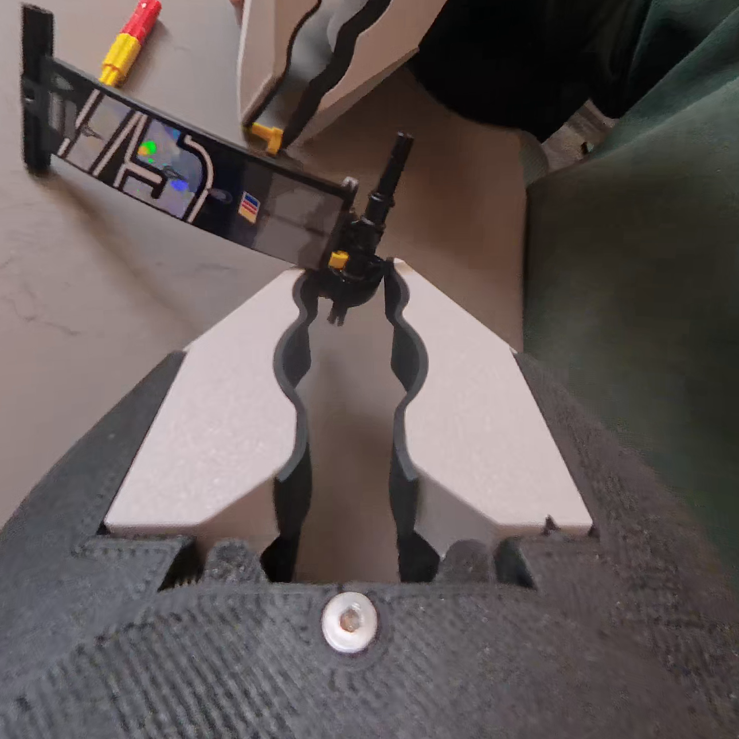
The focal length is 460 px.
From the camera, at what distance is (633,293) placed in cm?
23.7

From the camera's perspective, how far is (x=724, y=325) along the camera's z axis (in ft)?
0.687

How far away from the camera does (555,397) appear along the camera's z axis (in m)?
0.088

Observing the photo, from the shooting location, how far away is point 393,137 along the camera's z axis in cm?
22.9

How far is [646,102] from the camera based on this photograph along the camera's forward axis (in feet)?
0.891

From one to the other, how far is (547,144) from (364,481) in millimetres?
300

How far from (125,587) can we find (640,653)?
0.060 meters

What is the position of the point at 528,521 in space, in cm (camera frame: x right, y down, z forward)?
(2.2, 2.0, 6.9)

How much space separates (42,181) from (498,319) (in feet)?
0.669

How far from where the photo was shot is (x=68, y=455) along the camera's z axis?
0.243 feet

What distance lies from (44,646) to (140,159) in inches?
4.02

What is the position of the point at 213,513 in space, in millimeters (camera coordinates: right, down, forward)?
(-22, 19, 67)

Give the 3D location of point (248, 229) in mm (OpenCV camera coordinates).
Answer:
(-32, -38, 115)

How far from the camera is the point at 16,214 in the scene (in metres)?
0.119

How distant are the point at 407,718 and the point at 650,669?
26 millimetres

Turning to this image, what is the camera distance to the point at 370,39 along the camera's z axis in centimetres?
15.0

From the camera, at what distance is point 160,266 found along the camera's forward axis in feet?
0.463
